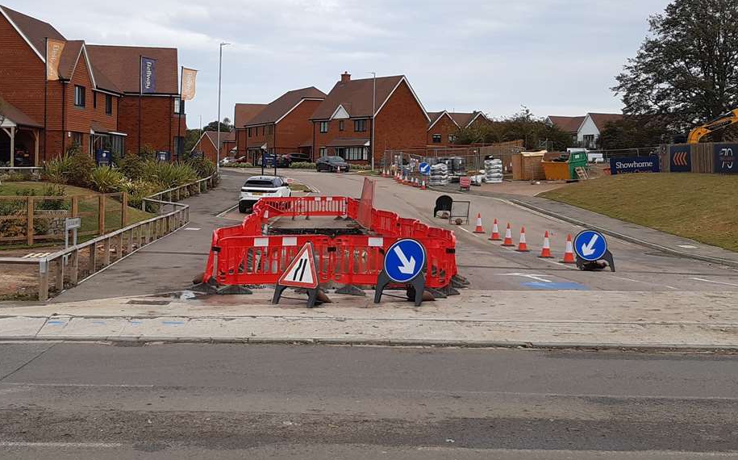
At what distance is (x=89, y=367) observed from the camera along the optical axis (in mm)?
11253

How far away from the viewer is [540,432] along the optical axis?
8.84 meters

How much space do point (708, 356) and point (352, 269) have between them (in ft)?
23.1

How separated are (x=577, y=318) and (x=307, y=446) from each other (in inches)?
342

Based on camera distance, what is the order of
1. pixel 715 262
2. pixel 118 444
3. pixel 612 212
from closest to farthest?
pixel 118 444 → pixel 715 262 → pixel 612 212

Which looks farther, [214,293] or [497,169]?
[497,169]

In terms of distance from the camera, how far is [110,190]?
128 ft

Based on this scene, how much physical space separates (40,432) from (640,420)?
5.59 metres

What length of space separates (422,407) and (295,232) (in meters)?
11.4

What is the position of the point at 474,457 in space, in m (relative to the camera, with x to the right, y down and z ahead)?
(0.84, 1.84, 7.94)

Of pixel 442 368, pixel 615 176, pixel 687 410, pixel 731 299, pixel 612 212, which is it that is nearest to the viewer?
pixel 687 410

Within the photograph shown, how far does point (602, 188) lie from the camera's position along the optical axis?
169 feet

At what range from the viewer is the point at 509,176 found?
218 ft

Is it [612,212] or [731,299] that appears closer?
[731,299]

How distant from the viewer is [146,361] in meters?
11.8

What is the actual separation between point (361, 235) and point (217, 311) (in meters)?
5.56

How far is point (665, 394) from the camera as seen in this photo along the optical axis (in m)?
10.8

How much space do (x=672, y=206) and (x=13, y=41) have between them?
120ft

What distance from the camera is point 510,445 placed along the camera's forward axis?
8.36 metres

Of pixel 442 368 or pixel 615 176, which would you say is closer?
pixel 442 368

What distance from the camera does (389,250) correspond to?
17836 mm

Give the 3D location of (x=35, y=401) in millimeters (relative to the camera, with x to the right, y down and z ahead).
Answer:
(-3331, 1714, 9392)

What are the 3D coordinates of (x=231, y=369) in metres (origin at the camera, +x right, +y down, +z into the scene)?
(-1.64, 1.65, 11.38)
